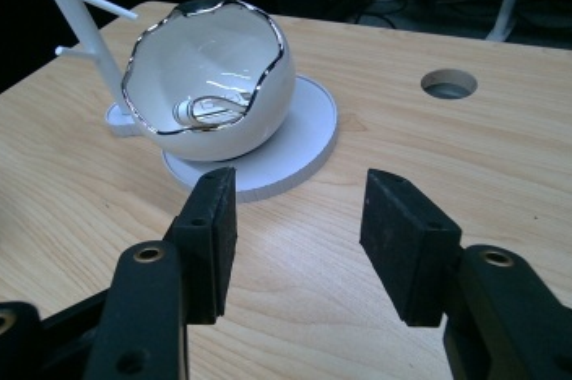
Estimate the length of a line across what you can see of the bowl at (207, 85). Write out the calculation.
Physical span ≈ 12.5 cm
Opposite edges: (134, 118), (285, 42)
Span in the image = √((285 − 134)² + (118 − 42)²) = 169 px
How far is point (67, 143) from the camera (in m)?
0.394
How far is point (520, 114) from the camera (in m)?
0.298
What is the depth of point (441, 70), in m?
0.357
